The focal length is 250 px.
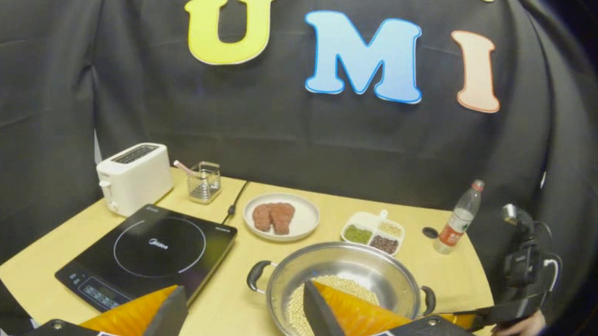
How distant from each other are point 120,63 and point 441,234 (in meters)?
1.441

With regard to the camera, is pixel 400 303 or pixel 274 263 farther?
pixel 274 263

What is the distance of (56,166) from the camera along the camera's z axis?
0.679 meters

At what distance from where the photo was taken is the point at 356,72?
0.738m

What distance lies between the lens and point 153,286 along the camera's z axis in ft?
1.166

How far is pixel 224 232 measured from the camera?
22.07 inches

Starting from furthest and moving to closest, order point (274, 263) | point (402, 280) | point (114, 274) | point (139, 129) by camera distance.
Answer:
point (139, 129) → point (274, 263) → point (402, 280) → point (114, 274)

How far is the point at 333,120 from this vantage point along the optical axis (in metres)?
0.821

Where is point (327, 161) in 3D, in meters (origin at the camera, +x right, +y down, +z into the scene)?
(0.106, -0.025, 0.888)

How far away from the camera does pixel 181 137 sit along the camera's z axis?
91.2cm

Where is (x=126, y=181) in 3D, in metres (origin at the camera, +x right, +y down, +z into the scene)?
(-0.479, 0.044, 0.556)

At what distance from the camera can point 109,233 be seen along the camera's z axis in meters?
0.459

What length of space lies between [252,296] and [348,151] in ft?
2.043

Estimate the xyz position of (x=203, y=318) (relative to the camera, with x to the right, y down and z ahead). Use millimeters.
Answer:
(-164, 330, 356)

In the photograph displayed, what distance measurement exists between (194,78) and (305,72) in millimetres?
415

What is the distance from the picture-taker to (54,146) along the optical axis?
2.164ft

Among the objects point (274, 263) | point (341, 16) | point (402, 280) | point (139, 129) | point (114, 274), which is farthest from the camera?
point (139, 129)

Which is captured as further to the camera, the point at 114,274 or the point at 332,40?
the point at 332,40

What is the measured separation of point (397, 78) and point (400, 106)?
109mm

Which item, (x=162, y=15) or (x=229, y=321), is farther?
(x=162, y=15)

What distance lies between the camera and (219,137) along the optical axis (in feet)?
2.935

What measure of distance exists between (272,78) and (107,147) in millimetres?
893

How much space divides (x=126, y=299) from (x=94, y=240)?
0.303 m
